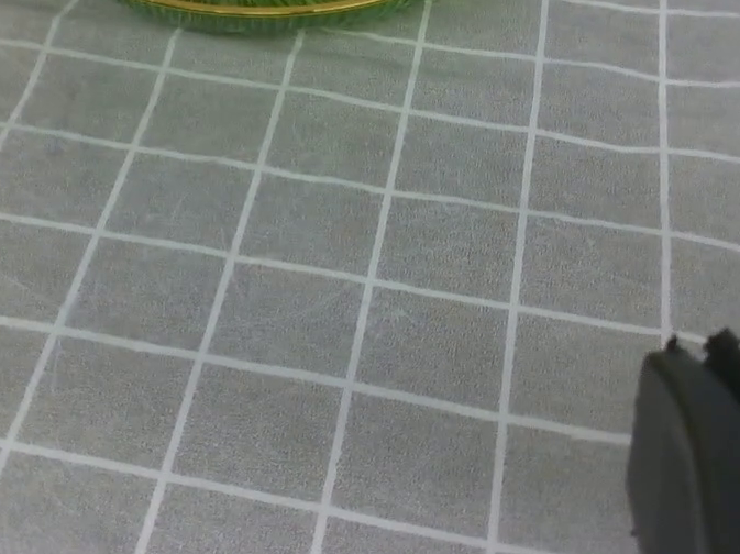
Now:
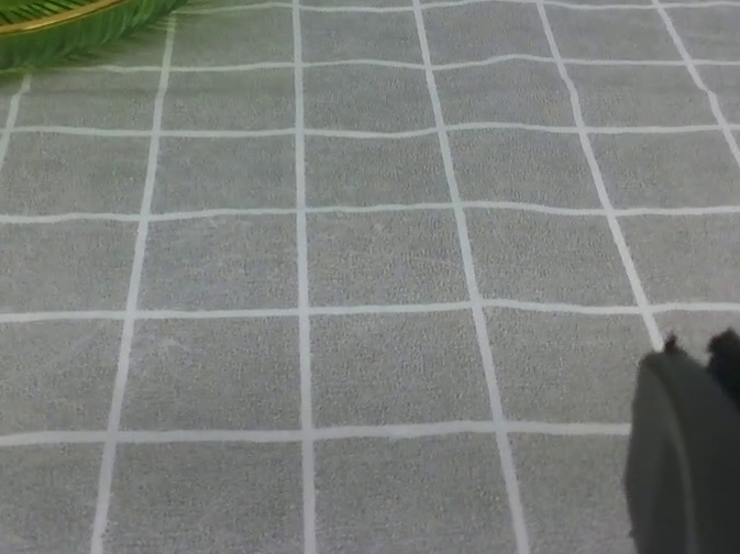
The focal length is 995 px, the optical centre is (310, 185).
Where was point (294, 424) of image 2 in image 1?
[493, 407]
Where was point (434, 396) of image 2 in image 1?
[614, 406]
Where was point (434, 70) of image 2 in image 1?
[668, 85]
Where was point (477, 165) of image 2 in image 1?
[691, 194]
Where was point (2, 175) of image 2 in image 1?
[276, 130]
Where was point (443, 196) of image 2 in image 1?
[654, 221]
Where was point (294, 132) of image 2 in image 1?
[527, 130]
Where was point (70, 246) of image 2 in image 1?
[327, 208]
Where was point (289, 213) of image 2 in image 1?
[513, 212]
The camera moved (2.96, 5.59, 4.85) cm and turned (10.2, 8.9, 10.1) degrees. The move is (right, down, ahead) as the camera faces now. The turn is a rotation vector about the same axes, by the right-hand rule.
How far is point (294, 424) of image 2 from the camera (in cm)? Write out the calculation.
Same point in image 1: (493, 407)
Lens distortion: small
Without the rotation = (493, 407) rotated by (-10.2, -8.9, -10.1) degrees = (396, 572)
Parallax in y = 572 - 424 = 148 px
Pixels from centre = 572 - 185 = 387 px
Depth = (focal length * move down - pixels from centre * move ahead) / parallax = (995 * 5.59 - 387 * 4.85) / 148 = (5562.05 - 1876.95) / 148 = 3685.1 / 148 = 24.9 cm
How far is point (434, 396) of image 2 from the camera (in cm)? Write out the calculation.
Same point in image 1: (614, 406)
Lens distortion: small
Without the rotation = (614, 406) rotated by (-10.2, -8.9, -10.1) degrees = (513, 543)
Parallax in y = 543 - 396 = 147 px
Pixels from centre = 543 - 185 = 358 px
Depth = (focal length * move down - pixels from centre * move ahead) / parallax = (995 * 5.59 - 358 * 4.85) / 147 = (5562.05 - 1736.3) / 147 = 3825.75 / 147 = 26.0 cm
